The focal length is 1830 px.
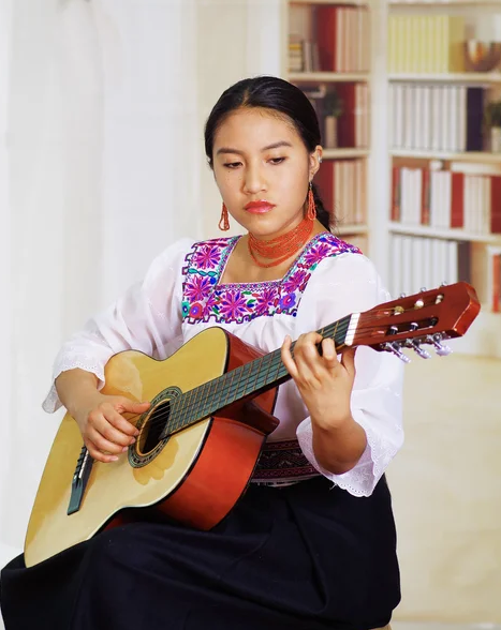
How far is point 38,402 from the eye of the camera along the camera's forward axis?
18.3 ft

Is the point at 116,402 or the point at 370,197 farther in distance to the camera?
the point at 370,197

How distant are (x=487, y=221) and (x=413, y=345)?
4315 millimetres

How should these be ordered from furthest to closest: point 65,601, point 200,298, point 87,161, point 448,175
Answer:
1. point 448,175
2. point 87,161
3. point 200,298
4. point 65,601

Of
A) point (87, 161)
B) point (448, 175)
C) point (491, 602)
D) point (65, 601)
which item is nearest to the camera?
point (65, 601)

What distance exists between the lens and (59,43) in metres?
5.42

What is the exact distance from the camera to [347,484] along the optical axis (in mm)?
2644

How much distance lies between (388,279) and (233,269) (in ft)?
12.5

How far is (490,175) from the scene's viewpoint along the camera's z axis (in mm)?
6493

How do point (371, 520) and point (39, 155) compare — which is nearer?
point (371, 520)

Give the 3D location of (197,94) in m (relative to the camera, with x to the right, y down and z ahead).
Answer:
(-0.16, -0.69, 5.73)

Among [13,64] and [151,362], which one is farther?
[13,64]

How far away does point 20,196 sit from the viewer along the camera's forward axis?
17.8 feet

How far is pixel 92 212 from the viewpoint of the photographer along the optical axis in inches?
221

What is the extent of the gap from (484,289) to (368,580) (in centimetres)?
390

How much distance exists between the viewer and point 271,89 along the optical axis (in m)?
3.03

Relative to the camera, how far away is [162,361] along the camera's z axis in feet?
10.1

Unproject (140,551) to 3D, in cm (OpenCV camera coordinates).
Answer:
(-15, 33, 254)

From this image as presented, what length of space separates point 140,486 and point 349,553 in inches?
13.3

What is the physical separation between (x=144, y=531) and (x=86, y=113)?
312 centimetres

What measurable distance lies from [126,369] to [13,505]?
2431mm

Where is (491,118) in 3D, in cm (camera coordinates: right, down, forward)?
(84, -68, 637)

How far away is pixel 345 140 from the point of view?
6.79 m
